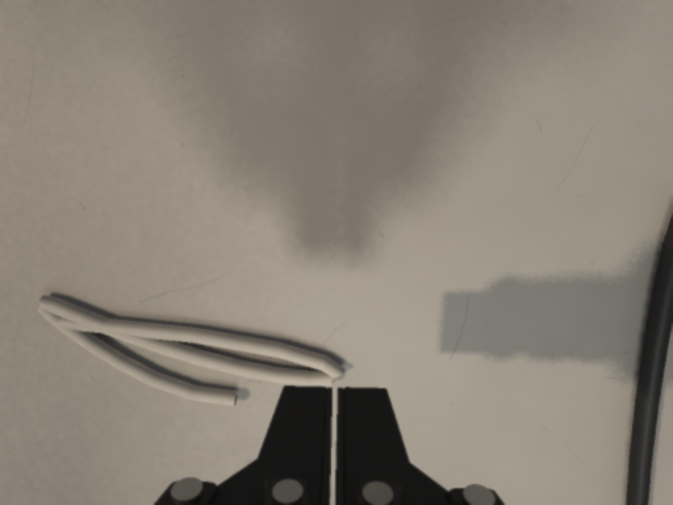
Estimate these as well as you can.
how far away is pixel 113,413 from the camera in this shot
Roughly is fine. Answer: Pixel 113,413 has a depth from the camera of 17 cm.
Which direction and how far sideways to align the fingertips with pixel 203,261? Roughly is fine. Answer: Measured left/right from the fingertips, pixel 203,261 sits 4 cm left.
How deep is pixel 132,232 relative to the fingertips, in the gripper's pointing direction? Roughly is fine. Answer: For the fingertips to be even with pixel 132,232, the arm must advance 5 cm.
